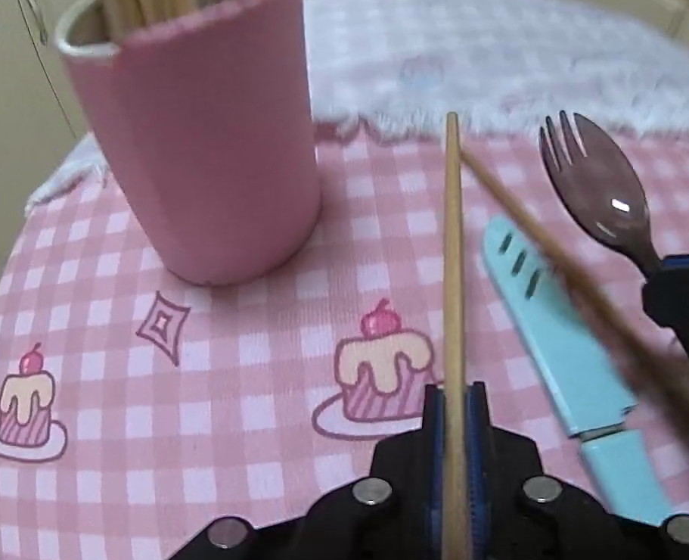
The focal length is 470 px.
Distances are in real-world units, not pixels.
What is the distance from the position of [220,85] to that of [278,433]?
4.34 inches

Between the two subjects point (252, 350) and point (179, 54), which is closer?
point (179, 54)

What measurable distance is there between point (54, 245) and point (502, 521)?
0.232 m

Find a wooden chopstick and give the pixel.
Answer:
(454,260)

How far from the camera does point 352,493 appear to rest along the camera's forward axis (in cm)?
8.0

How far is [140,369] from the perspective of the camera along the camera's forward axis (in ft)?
0.555

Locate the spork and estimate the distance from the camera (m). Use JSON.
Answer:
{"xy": [597, 192], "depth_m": 0.123}

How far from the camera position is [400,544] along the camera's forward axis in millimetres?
70

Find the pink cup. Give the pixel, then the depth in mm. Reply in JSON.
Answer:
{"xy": [204, 147], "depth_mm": 128}

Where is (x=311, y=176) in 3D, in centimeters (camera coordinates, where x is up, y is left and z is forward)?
(4.0, 1.4, 18.1)

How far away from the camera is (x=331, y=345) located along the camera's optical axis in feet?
0.557

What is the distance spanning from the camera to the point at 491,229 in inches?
7.43

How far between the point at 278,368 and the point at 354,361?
2.8cm

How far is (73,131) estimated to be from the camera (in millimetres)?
953

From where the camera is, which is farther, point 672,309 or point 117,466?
point 117,466

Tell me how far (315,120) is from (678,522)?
217 millimetres

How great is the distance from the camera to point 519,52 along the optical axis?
0.862ft

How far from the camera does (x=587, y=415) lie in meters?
0.140

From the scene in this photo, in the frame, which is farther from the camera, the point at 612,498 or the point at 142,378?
the point at 142,378

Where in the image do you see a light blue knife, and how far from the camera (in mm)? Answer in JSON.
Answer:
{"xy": [560, 343], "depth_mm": 156}

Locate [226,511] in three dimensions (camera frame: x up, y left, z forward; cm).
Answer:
(-7.6, 4.3, 14.0)
